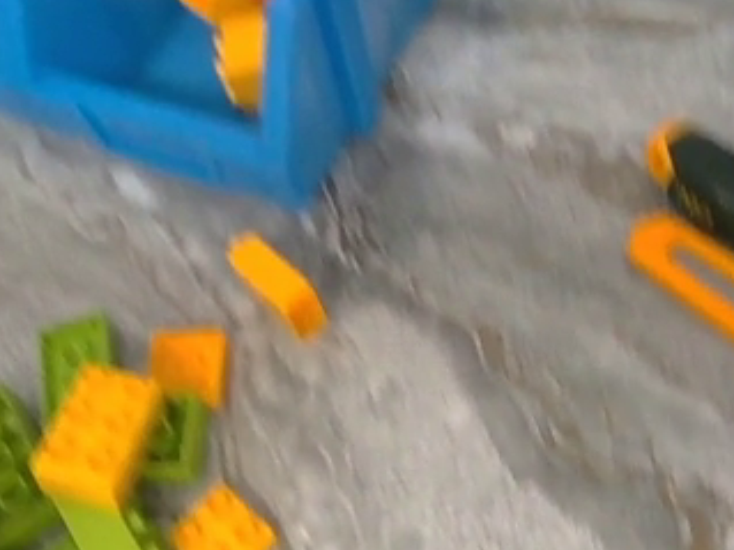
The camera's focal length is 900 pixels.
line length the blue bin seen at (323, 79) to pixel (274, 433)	14.6 cm.
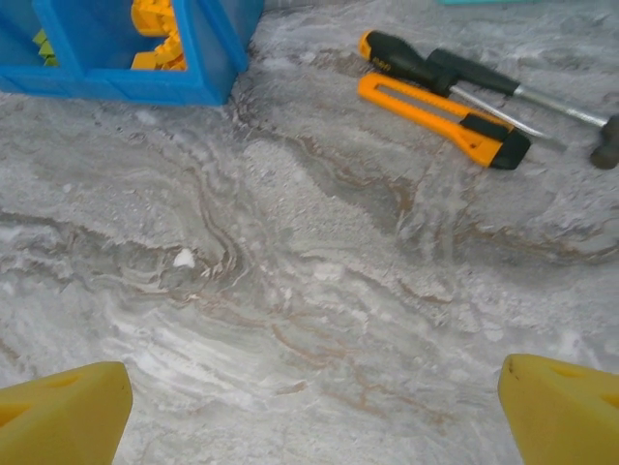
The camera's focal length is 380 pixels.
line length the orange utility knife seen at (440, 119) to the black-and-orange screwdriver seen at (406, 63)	6.0 cm.
